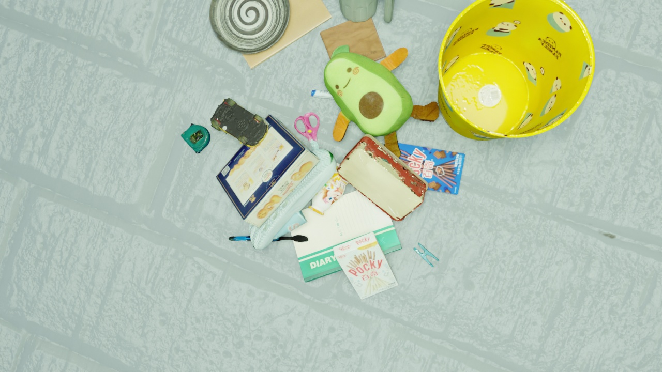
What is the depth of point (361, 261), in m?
0.923
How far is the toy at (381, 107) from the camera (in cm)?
94.0
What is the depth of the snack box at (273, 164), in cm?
95.3
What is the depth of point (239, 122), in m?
0.974
